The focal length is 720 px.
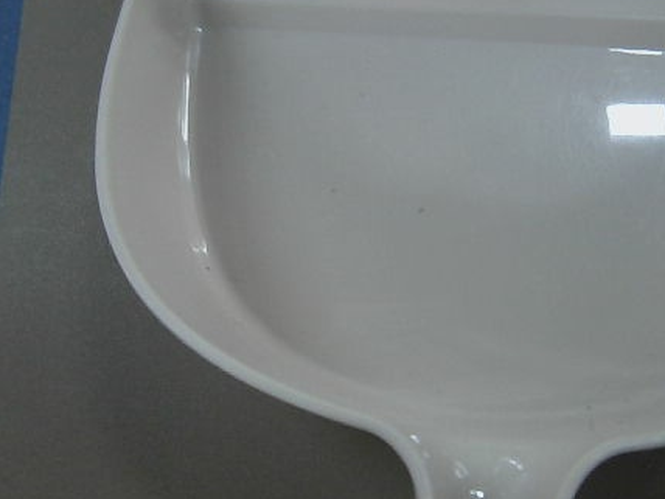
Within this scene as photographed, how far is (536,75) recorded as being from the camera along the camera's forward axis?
0.241 metres

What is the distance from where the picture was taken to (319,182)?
238 millimetres

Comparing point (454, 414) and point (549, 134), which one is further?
point (549, 134)

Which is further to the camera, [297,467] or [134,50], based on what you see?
[134,50]

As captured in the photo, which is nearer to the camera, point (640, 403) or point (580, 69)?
point (640, 403)

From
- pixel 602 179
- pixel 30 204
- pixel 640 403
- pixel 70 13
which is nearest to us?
pixel 640 403

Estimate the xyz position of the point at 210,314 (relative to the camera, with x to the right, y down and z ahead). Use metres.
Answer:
(-0.034, 0.019, 0.208)

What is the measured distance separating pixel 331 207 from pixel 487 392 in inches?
3.02

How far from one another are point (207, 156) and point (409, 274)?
0.078m

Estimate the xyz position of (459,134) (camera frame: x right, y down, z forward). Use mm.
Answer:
(42, -38, 238)

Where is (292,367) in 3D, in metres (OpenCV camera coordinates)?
(-0.012, 0.035, 0.216)

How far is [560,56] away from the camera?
0.793ft

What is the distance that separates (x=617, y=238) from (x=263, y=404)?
0.397 ft

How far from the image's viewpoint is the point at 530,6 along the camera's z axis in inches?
9.75

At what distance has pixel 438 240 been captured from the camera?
0.745ft

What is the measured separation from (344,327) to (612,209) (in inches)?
3.64

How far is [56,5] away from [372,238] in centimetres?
14.8

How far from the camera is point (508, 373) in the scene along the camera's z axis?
0.210 m

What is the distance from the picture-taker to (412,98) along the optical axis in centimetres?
24.4

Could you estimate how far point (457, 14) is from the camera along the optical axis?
9.86 inches

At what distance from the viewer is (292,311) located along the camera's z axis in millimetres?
225

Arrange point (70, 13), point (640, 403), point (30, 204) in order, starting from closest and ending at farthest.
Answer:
point (640, 403), point (30, 204), point (70, 13)

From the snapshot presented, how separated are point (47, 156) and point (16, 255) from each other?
3.6cm
